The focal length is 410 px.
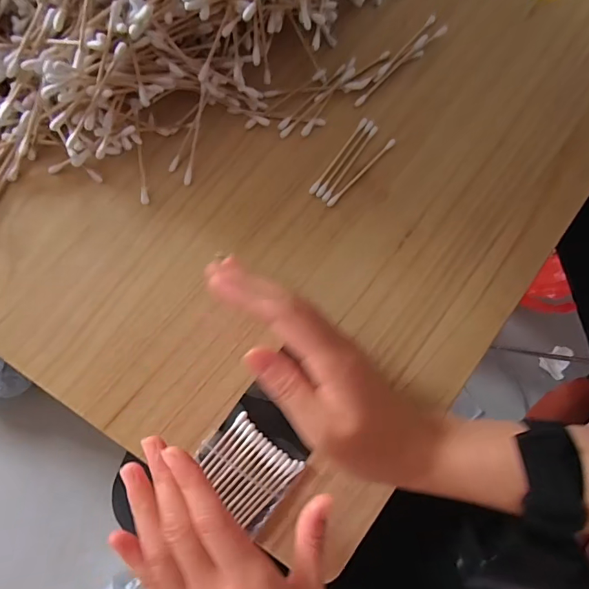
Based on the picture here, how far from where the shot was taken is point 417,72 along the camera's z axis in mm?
310

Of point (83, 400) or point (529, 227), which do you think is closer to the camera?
point (83, 400)

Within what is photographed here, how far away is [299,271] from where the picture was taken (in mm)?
293

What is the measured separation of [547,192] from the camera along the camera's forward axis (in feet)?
1.028

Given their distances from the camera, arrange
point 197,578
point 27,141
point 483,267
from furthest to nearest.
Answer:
point 483,267 → point 27,141 → point 197,578

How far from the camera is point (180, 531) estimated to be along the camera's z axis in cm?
21.8

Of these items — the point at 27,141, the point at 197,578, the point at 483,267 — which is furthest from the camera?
the point at 483,267

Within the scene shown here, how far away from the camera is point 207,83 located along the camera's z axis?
0.268m

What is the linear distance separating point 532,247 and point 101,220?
31.7 cm

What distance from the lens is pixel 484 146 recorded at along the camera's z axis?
12.32 inches

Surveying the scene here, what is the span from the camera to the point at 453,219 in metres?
0.307

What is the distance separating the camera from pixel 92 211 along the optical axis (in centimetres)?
28.0

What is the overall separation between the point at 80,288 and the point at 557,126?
0.378 metres

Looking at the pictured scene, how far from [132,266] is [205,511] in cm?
16.2

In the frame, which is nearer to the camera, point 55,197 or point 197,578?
point 197,578

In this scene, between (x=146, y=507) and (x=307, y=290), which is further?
(x=307, y=290)

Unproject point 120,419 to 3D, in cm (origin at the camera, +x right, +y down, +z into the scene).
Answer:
(-11.7, 8.4, 27.2)

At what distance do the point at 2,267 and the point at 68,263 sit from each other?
0.041m

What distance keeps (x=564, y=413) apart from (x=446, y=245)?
23.9 cm

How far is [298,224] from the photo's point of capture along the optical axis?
296 mm

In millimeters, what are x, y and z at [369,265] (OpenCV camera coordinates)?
(55, -21, 299)

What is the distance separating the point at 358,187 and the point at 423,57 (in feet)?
0.374

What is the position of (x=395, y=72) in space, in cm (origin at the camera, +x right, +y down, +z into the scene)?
(7.6, -16.7, 30.6)
